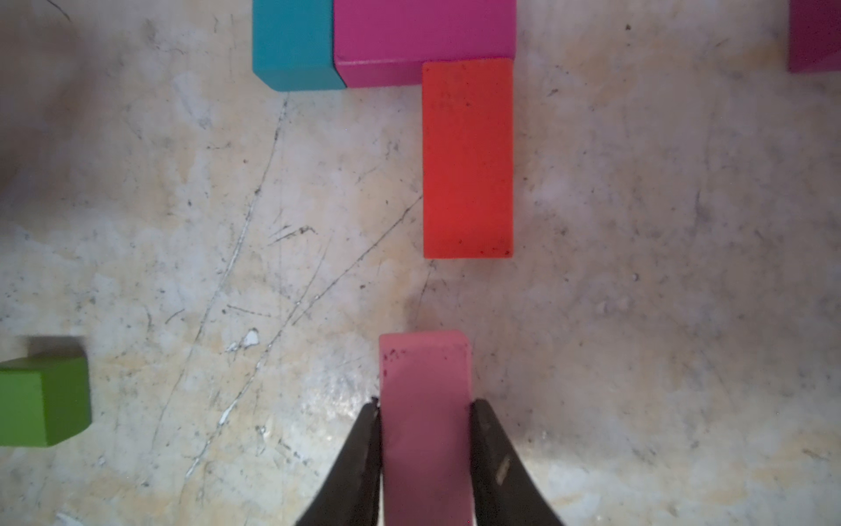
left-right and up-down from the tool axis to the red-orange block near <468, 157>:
1 centimeter to the right, 7 centimeters up
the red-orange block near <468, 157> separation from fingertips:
8 centimeters
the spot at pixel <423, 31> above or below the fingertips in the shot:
above
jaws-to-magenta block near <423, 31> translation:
0 centimeters to the left, 11 centimeters up, 6 centimeters forward
